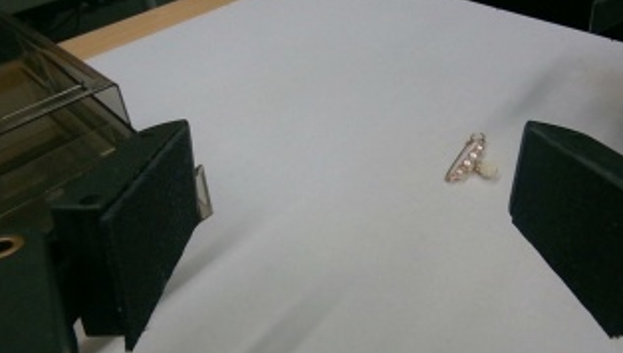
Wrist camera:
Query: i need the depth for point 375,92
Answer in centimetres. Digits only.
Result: 38.0
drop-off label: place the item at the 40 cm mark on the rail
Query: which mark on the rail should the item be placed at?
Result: it should go at the 40 cm mark.
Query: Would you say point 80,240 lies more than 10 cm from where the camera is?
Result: Nope
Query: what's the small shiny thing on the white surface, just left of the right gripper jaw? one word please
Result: brooch
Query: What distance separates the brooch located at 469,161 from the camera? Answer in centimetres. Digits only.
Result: 30.8
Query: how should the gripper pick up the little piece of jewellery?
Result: close the jaws gently around it so the small decorations don't get bent or knocked off.
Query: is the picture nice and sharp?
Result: not really, it's a bit soft and grainy, so fine details are hard to make out.
